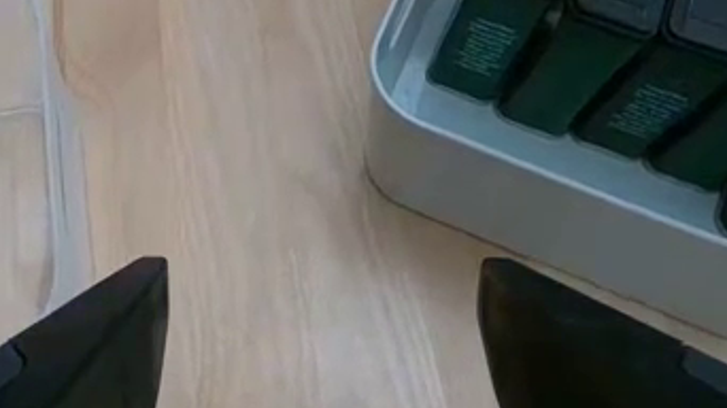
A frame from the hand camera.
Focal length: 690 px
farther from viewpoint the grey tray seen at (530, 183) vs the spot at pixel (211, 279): spot at pixel (211, 279)
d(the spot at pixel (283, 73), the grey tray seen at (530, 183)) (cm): 13
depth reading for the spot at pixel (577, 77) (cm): 27
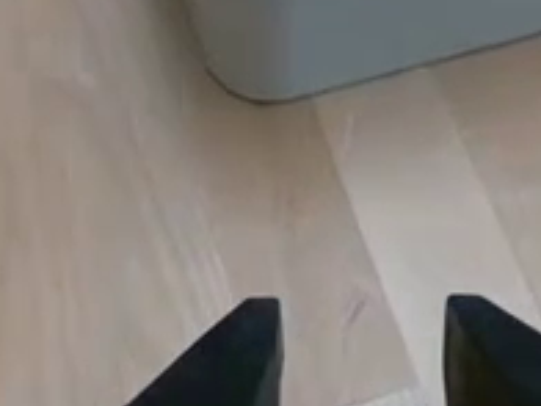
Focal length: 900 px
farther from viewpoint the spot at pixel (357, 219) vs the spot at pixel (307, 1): spot at pixel (357, 219)
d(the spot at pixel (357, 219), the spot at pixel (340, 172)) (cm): 2
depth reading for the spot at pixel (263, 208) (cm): 30
